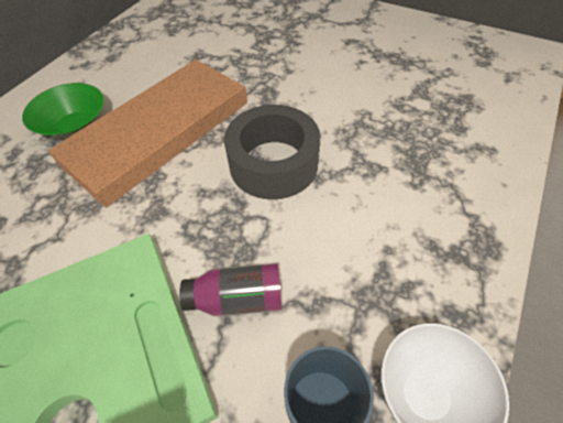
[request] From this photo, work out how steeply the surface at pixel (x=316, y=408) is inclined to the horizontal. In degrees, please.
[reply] 0
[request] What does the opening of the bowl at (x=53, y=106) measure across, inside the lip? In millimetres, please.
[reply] 102
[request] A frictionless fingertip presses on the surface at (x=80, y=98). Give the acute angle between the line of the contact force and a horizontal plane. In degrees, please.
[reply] 49
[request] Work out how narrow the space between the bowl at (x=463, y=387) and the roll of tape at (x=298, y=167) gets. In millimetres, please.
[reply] 196
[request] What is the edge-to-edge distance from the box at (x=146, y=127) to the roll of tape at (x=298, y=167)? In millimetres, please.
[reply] 50
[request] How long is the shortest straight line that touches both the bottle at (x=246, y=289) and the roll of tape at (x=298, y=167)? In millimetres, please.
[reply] 97
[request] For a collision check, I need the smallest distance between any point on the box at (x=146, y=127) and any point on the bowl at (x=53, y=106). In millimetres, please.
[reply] 5
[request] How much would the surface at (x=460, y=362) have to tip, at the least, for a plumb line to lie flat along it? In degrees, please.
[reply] 35
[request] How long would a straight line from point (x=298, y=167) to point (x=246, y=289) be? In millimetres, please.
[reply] 148
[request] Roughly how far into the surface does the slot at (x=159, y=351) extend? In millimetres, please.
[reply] 6
